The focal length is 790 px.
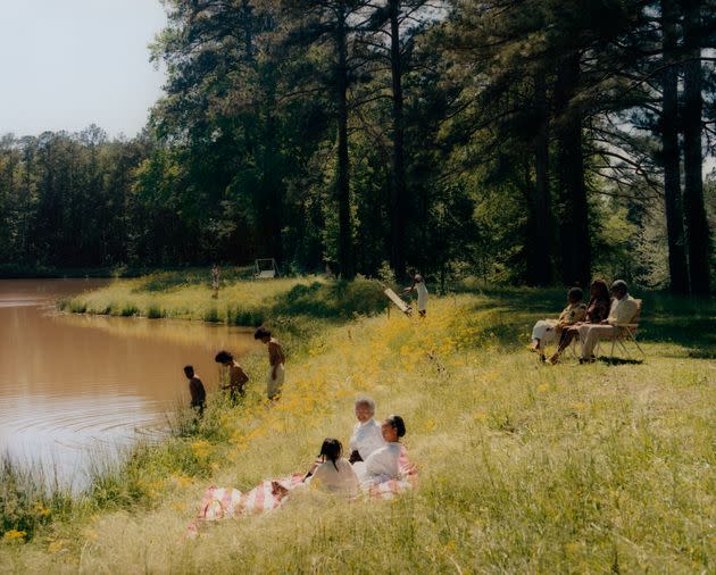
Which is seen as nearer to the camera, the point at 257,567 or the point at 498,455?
the point at 257,567

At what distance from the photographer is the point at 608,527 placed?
5.34 meters

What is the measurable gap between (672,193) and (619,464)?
690 inches

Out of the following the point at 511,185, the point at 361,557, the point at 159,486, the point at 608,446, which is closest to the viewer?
the point at 361,557

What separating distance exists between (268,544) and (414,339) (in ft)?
33.0

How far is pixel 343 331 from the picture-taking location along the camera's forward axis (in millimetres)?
21359

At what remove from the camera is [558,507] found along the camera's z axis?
5.70 metres

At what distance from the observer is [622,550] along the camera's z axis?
4.97 m

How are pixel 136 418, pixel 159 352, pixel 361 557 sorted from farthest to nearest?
pixel 159 352
pixel 136 418
pixel 361 557

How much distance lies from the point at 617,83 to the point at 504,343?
928 centimetres

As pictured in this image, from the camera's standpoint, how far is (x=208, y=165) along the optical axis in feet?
151

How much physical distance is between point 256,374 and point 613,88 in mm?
10778

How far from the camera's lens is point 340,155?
3173cm

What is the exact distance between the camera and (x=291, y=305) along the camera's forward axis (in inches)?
1142

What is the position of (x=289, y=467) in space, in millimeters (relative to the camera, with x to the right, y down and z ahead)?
(-795, 2084, 9117)

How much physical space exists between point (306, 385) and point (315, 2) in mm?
20259

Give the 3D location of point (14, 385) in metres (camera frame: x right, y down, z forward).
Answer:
(-8.31, 2.38, 19.05)

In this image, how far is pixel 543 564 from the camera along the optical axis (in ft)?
16.3

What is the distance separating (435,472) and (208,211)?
42.7 m

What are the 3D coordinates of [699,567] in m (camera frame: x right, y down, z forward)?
(2.03, 1.67, 4.69)

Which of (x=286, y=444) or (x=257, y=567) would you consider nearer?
(x=257, y=567)

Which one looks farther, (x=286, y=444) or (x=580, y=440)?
(x=286, y=444)

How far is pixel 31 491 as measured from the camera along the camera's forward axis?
952cm
